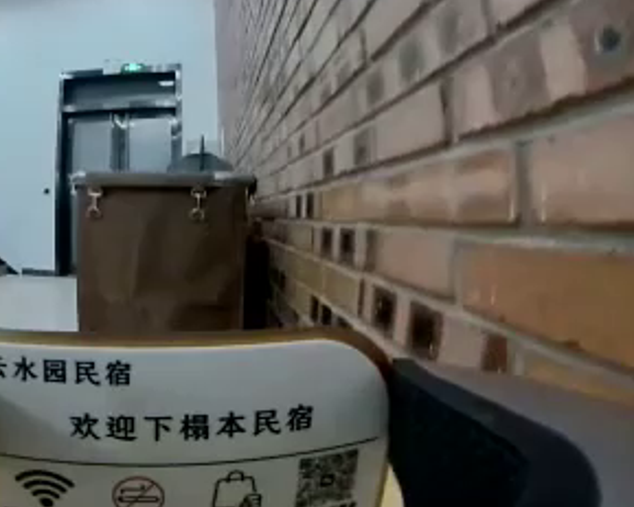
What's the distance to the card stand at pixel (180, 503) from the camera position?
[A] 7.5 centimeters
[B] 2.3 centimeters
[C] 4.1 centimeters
[A] 7.5 centimeters
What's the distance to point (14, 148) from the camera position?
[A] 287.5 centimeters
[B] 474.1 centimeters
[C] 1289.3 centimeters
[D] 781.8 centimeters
[A] 287.5 centimeters
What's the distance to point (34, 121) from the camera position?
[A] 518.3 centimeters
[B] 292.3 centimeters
[B] 292.3 centimeters
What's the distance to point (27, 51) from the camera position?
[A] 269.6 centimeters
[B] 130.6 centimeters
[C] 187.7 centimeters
[A] 269.6 centimeters
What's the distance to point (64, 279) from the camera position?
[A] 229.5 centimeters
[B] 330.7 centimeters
[B] 330.7 centimeters
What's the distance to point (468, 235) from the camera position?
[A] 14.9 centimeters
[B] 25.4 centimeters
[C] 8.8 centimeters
[B] 25.4 centimeters
